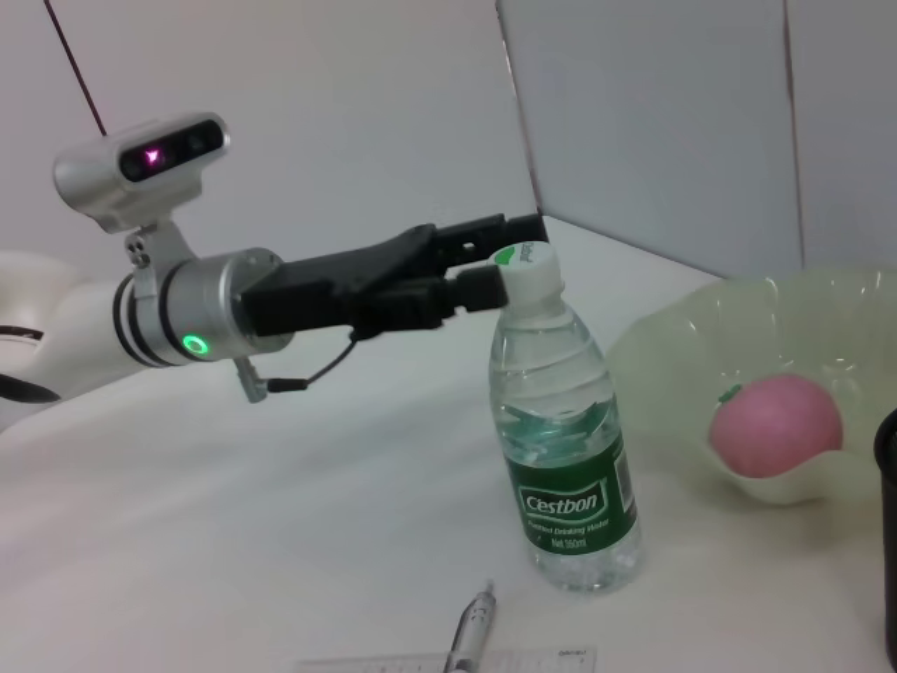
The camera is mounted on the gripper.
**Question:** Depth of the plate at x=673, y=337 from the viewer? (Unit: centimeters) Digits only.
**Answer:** 55.4

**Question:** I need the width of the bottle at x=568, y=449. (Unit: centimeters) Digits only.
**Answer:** 5.8

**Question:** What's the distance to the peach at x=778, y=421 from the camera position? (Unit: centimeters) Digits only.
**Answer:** 43.3

